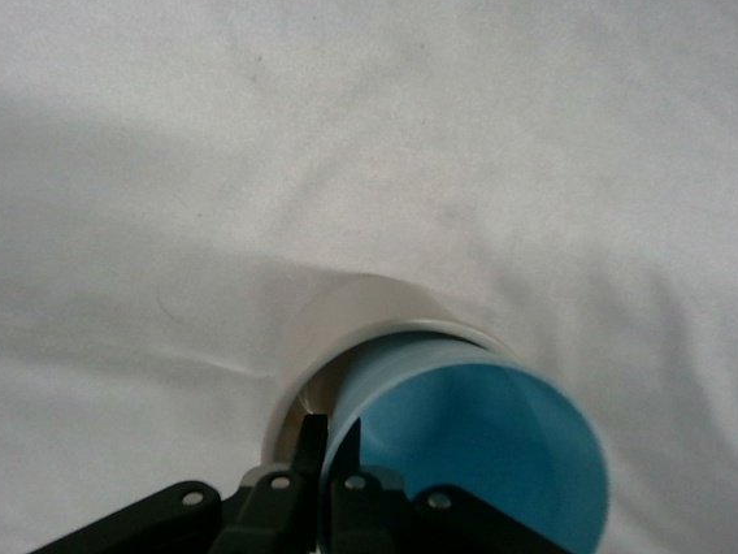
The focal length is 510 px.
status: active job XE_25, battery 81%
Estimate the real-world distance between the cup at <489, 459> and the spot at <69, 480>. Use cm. 20.1 cm
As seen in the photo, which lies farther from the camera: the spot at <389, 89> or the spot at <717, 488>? the spot at <717, 488>
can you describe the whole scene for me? a light blue cup is tucked partly inside an off-white cup, and both sit on a pale, slightly wrinkled cloth. the black fingers of a gripper reach in from the bottom, right at the blue cup's rim.
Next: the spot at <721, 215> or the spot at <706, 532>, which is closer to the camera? the spot at <721, 215>
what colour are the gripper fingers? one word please black
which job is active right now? job XE_25
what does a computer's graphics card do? it does the calculations needed to draw images and video on the screen.
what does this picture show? it shows a gripper at the rim of a blue cup that's nested in an off-white one, on a pale cloth.
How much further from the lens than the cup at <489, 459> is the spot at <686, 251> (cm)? 4.9 cm
